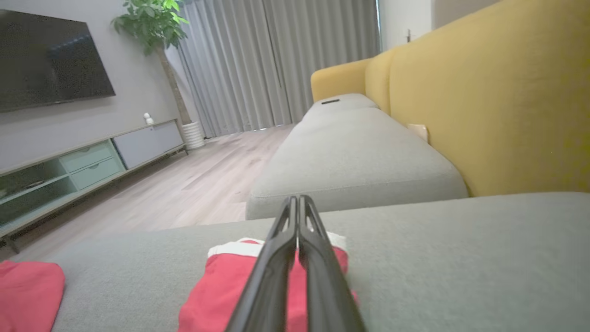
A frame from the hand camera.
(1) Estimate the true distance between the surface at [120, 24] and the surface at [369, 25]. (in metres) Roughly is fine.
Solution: 3.1 m
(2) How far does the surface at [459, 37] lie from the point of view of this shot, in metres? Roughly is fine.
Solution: 0.5 m
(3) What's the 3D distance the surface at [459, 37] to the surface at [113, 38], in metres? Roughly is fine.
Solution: 3.4 m
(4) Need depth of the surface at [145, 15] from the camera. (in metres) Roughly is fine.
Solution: 2.5 m
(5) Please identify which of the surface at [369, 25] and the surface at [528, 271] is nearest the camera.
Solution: the surface at [528, 271]
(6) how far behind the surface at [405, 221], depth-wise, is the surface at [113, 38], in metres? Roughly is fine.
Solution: 2.2 m
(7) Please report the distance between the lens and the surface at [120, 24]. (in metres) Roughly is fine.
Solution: 2.5 m
